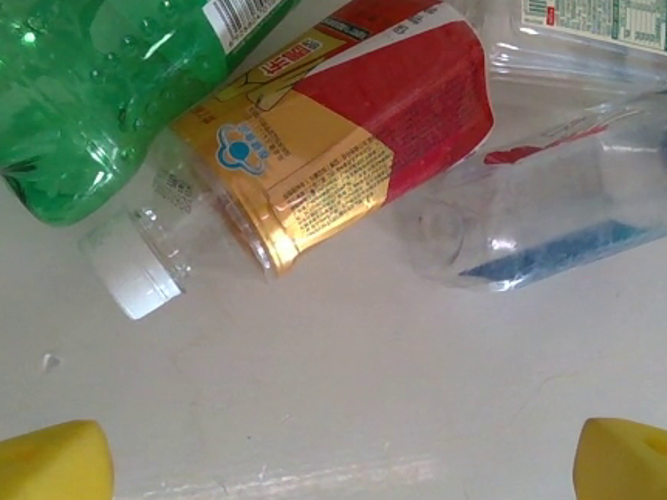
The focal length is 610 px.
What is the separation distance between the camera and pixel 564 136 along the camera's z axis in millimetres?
221

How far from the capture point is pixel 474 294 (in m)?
0.261

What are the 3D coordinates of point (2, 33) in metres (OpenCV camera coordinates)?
(-0.079, -0.052, 0.142)

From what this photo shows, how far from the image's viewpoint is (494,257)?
0.677 feet

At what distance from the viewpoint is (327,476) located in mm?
238

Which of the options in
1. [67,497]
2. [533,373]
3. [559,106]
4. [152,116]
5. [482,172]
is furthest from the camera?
[533,373]

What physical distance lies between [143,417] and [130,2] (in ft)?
0.445

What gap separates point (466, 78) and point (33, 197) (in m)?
0.129

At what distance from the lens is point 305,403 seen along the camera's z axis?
0.234 meters

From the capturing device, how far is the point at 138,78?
15.8cm

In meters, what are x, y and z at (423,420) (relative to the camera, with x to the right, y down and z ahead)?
(0.037, 0.070, 0.254)

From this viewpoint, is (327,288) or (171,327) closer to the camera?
(171,327)

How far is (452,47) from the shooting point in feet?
0.588

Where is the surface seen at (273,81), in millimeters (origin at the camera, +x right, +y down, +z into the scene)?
(-17, -49, 173)

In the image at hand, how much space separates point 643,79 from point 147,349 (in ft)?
0.678

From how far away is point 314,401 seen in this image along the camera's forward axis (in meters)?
0.235

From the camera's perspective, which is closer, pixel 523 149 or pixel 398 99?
pixel 398 99

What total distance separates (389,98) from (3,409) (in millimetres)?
156

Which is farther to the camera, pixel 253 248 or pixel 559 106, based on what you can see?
pixel 559 106

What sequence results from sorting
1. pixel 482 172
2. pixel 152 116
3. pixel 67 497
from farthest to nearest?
1. pixel 482 172
2. pixel 152 116
3. pixel 67 497

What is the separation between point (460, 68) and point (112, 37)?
9.9cm

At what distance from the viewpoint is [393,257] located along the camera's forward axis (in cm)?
24.5

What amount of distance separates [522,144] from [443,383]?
0.103 m
